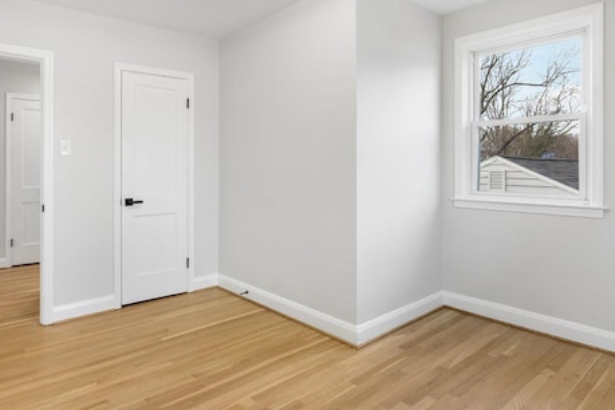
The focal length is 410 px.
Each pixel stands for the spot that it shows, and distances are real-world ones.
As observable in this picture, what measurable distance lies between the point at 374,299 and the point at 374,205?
2.24 feet

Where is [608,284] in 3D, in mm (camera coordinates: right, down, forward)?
(1983, 515, 3039)

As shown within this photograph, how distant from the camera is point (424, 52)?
11.4 ft

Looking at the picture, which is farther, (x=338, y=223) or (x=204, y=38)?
(x=204, y=38)

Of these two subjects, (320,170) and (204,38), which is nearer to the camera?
(320,170)

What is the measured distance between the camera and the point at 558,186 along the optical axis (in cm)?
329

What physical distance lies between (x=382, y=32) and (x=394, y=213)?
4.46ft

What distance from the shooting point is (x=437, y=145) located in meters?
3.72

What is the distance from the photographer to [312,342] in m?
3.02

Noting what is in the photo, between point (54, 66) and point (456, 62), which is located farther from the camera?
point (456, 62)

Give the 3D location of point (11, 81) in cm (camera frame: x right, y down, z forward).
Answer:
(-364, -152, 462)

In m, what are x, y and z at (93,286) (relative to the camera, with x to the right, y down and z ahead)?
(-1.82, 0.68, 3.38)

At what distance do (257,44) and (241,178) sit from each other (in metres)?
1.24

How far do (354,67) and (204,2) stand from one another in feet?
4.36

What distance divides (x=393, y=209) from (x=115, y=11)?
109 inches

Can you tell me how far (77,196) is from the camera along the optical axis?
324cm

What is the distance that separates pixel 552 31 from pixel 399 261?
6.63ft

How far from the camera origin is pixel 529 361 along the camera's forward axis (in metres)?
2.87

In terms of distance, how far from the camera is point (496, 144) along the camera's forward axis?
3.59 m

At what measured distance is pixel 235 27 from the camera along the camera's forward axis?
371cm

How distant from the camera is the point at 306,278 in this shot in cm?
334
